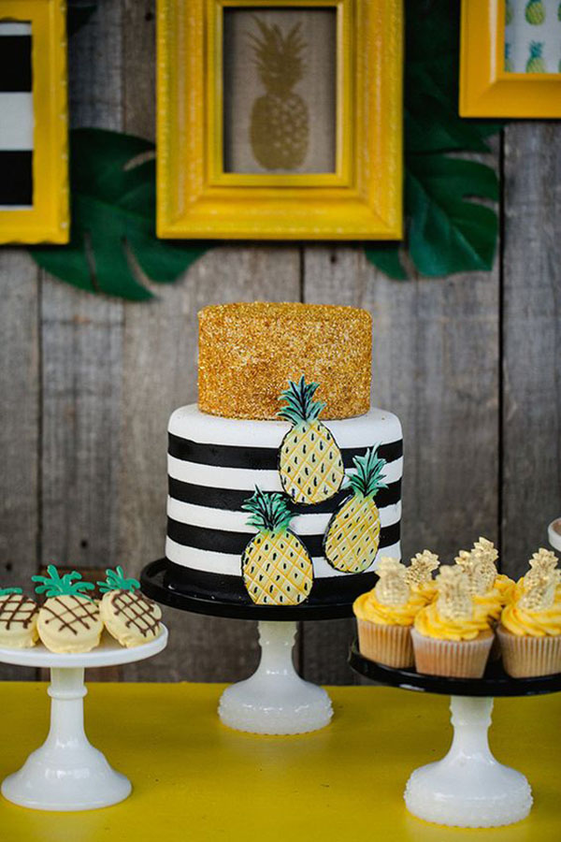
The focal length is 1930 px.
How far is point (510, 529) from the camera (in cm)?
210.1
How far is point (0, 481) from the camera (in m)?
2.12
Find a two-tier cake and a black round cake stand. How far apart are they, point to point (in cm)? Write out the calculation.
Two-tier cake: pixel (283, 460), depth ~ 169.8 cm
Black round cake stand: pixel (277, 641), depth ~ 182.7 cm
Offset across the image ~ 17.4 cm
Depth offset = 182.7 - 169.8 = 12.9 cm
Straight-line distance = sqrt(offset across the image**2 + depth offset**2) = sqrt(17.4**2 + 12.9**2) = 21.7 cm
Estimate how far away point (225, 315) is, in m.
1.74
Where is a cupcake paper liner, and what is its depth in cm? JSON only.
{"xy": [452, 655], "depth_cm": 154.0}
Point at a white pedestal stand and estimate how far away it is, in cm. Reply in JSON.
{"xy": [468, 776], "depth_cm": 159.5}
